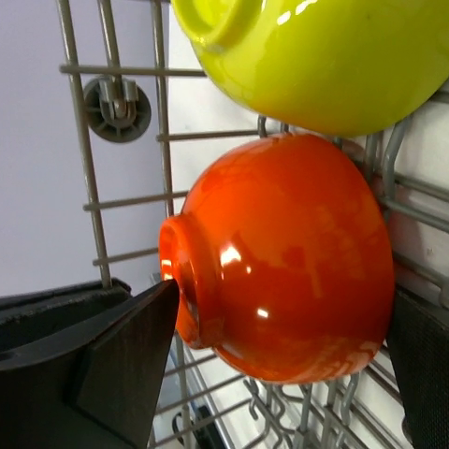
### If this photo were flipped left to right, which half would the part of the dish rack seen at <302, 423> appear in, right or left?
left

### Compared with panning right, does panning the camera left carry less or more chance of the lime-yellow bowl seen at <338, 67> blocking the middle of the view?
less

